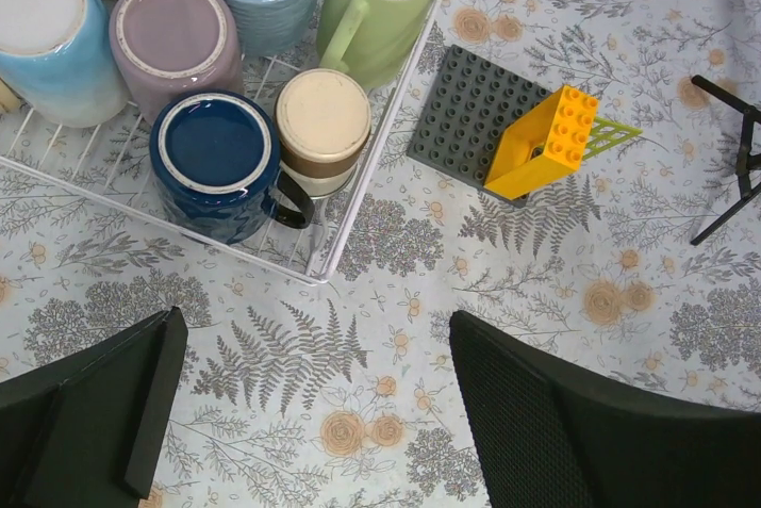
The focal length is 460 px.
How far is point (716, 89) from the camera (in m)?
0.49
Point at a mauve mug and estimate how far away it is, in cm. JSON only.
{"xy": [174, 38], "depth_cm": 29.6}
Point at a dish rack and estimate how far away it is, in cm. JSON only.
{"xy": [92, 161], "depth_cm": 40.9}
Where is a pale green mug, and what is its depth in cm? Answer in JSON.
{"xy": [370, 26], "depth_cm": 31.8}
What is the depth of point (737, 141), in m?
0.50
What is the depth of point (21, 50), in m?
0.28
